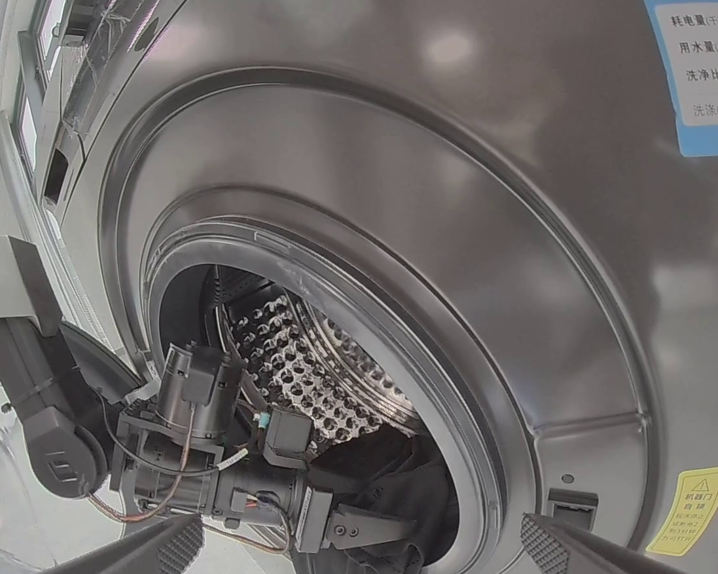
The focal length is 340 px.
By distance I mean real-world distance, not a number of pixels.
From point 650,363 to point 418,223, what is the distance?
83 mm

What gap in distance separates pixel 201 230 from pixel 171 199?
0.111 ft

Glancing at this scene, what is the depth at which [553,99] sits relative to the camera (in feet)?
0.23

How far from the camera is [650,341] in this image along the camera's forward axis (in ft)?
0.25

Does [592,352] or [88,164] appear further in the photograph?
[88,164]

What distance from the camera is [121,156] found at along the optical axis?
188 mm

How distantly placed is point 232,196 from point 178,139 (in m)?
0.04

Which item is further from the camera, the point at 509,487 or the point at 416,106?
the point at 509,487

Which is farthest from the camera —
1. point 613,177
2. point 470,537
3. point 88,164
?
point 88,164

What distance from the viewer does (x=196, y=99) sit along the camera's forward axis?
0.448ft

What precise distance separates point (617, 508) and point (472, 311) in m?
0.10

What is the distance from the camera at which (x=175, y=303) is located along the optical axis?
25.1 centimetres

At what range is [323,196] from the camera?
0.13 meters

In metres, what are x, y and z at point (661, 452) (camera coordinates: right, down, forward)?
(0.101, 0.050, 0.080)

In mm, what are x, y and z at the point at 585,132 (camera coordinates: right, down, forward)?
(53, -39, 71)

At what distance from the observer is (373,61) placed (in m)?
0.09

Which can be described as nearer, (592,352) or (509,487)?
(592,352)

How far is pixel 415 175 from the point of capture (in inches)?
4.05

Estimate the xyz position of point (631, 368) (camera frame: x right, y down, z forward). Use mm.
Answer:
(81, 21, 82)

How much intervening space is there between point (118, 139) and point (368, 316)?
0.629 ft

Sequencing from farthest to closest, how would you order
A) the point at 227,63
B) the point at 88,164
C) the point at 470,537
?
the point at 88,164
the point at 470,537
the point at 227,63

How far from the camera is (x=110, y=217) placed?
0.23 m

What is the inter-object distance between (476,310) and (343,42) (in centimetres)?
9.5
